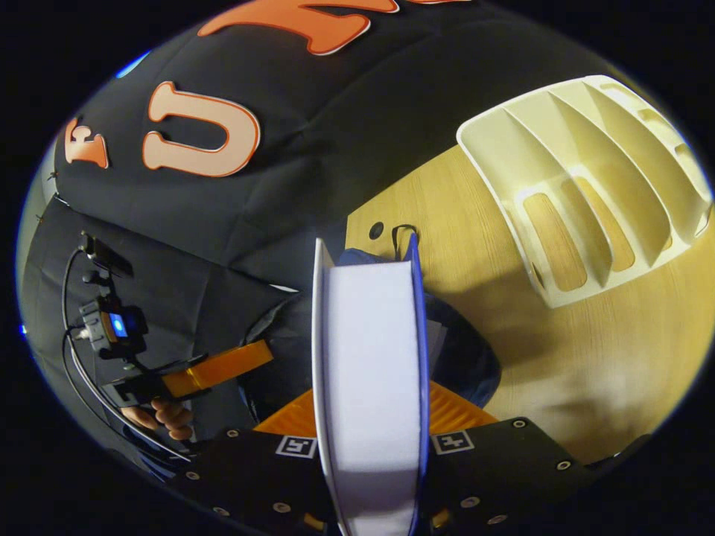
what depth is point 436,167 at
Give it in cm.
52.4 cm.
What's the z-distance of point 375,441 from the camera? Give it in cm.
6.5 cm.
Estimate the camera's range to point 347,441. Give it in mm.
66 mm.
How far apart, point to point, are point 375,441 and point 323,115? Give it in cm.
51.0 cm.
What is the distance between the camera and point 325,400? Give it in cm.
7.4 cm.
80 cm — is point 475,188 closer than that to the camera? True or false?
True.
